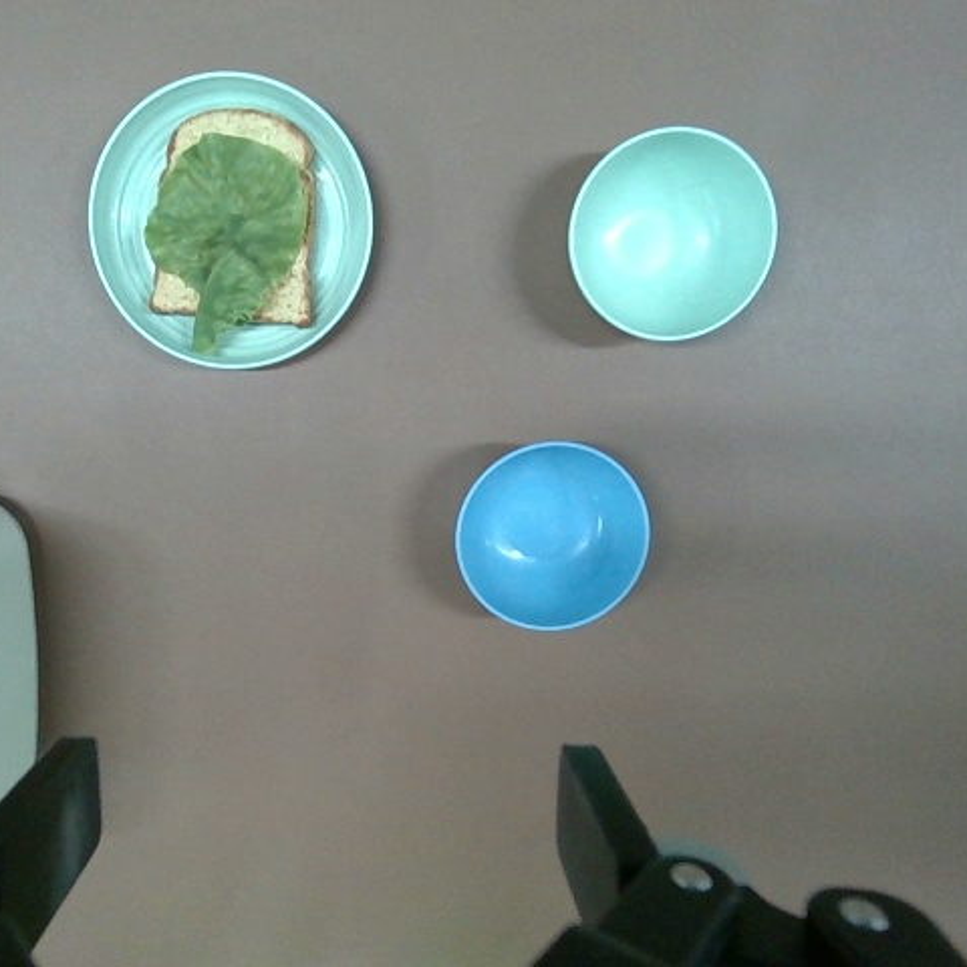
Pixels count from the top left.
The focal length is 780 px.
- Tapping the plate at (133, 160) on its left edge sends it which way, away from the centre or toward the centre of the image?
[A] toward the centre
[B] away from the centre
- A
- Which way does the plate at (133, 160) travel if it's shoved inward, toward the photo's middle, left or right?
[A] right
[B] left
- A
